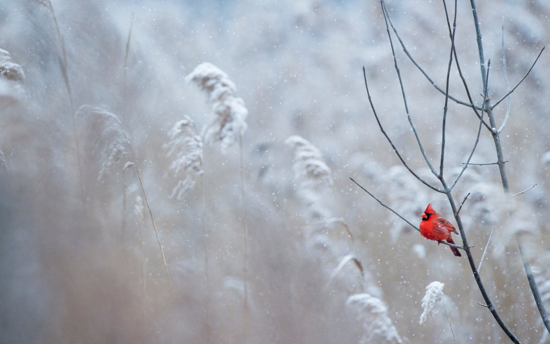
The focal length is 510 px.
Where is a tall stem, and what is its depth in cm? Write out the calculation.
Position in the image: (244, 219)
Edges: (240, 135), (247, 310)
Apparent size = √((247 − 240)² + (310 − 135)²) = 175 px
Real size ≈ 82.9 cm
Depth = focal length × real size / apparent size = 510 × 82.9 / 175 = 241.6 cm
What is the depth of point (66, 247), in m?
2.44
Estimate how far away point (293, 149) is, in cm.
240.3
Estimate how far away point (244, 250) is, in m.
2.39
